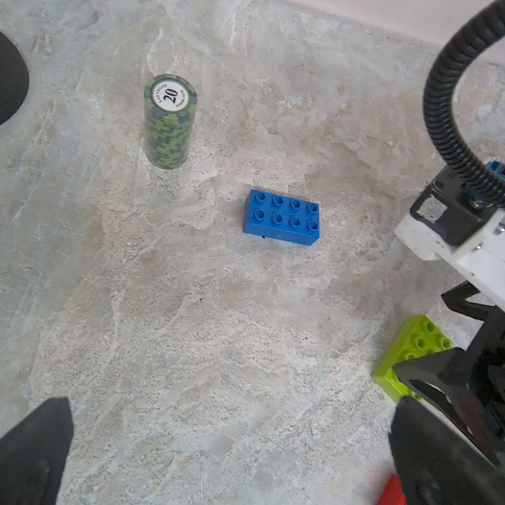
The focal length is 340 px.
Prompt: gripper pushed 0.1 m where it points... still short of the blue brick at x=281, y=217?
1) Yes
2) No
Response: 1

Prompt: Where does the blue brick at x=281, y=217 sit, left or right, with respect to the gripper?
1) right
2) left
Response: 1

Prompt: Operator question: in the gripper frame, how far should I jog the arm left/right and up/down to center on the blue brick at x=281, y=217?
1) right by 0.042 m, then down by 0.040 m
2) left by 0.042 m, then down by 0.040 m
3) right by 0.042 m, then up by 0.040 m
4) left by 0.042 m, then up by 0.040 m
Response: 1

